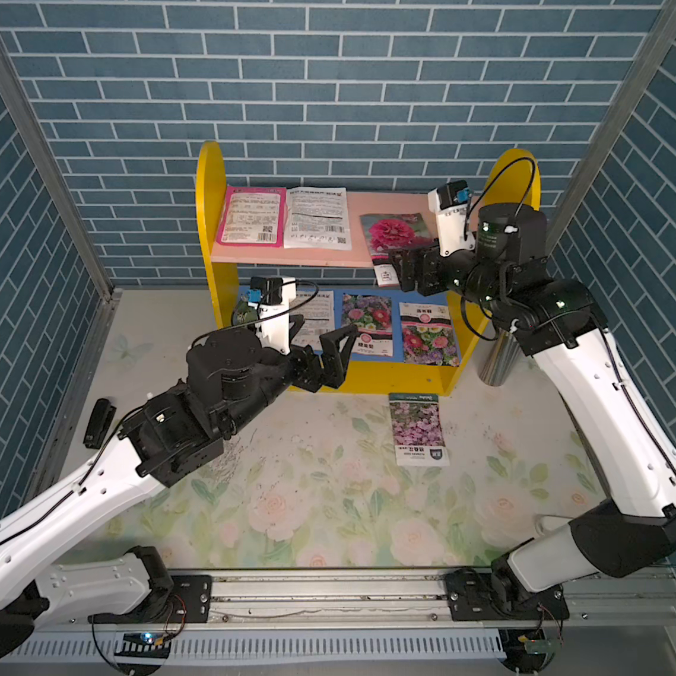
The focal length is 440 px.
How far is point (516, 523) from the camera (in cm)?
86.6
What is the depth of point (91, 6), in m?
0.755
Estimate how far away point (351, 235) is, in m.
0.749
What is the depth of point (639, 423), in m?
0.423
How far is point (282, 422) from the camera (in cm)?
97.5
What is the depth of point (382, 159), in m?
0.975
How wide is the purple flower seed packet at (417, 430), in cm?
11.0
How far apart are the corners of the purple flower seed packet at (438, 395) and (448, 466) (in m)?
0.162
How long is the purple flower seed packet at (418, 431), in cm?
15.9
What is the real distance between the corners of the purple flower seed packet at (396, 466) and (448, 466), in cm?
10.8
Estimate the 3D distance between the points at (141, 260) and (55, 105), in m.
0.414
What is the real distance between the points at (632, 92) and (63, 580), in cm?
123.7
